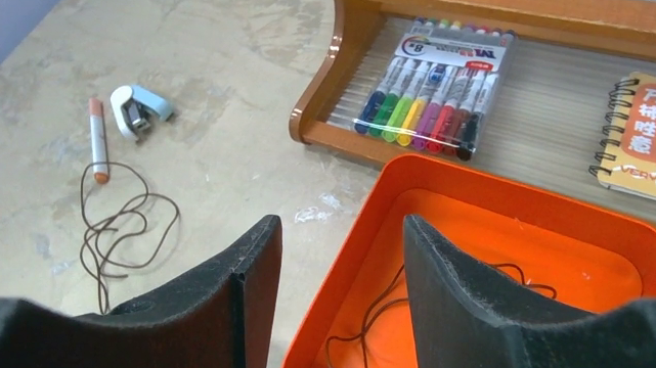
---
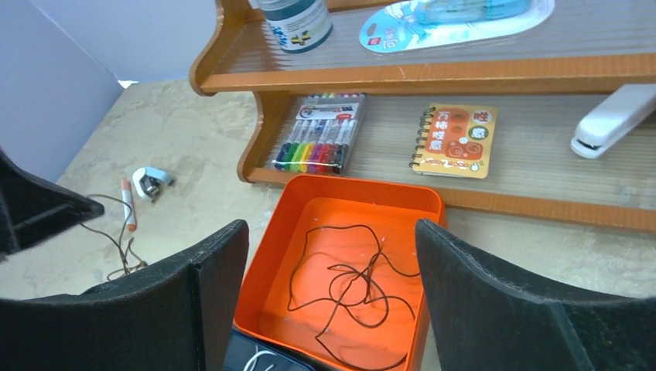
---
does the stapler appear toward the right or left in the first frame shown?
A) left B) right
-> A
